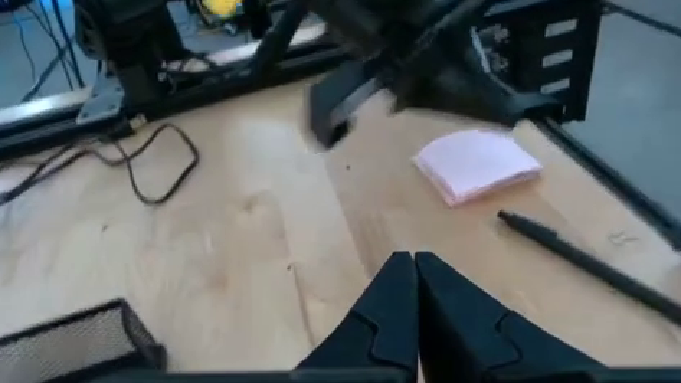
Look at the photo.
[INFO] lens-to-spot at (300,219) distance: 37.5 cm
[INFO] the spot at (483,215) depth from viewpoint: 33.7 cm
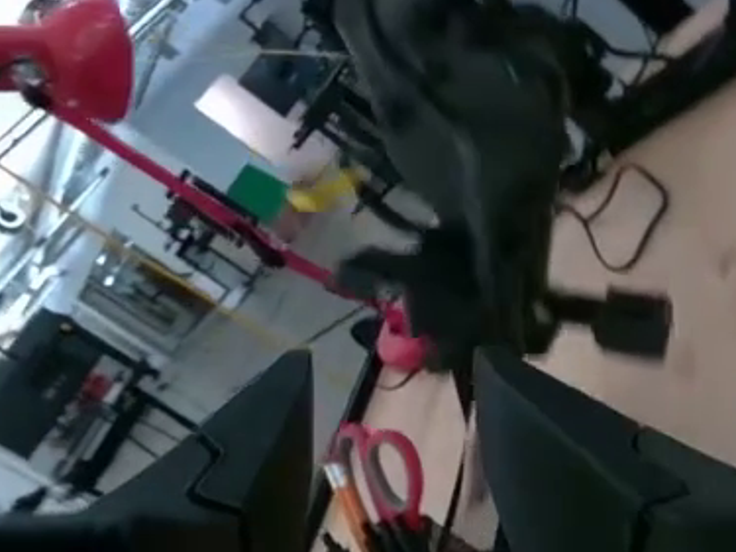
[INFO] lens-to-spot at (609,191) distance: 63.3 cm
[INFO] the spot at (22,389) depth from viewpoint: 266.9 cm
